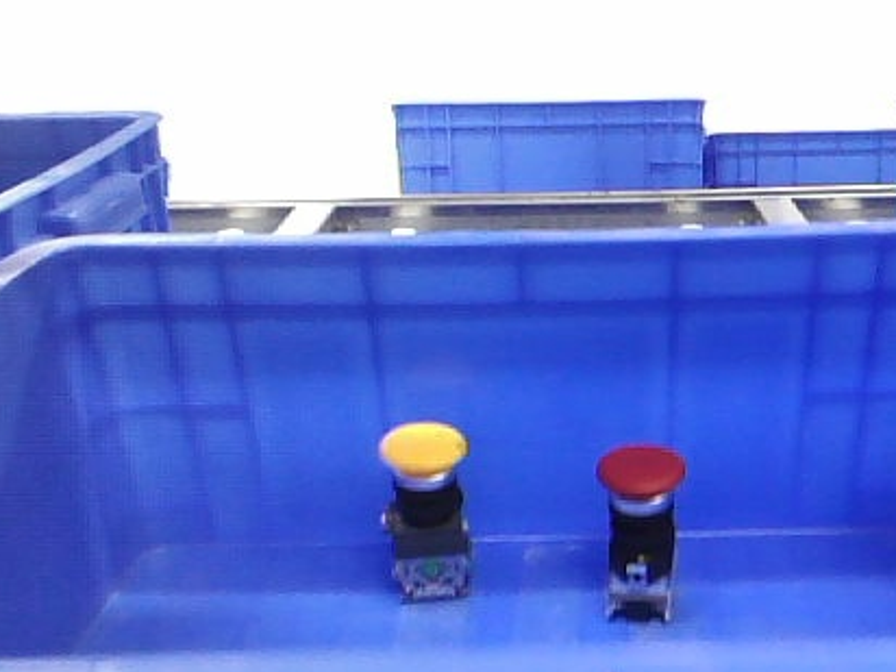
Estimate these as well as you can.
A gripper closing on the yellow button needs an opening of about 3.7 cm.
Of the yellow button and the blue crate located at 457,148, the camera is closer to the yellow button.
